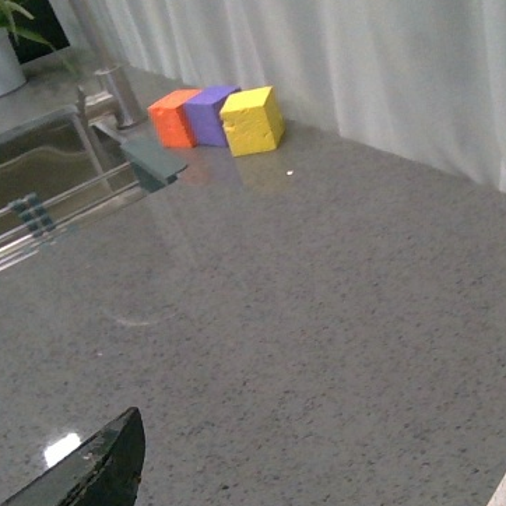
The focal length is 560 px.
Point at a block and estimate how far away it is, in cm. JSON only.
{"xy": [250, 113], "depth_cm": 66.7}
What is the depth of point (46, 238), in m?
0.722
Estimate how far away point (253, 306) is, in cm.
46.6
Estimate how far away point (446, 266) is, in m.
0.448
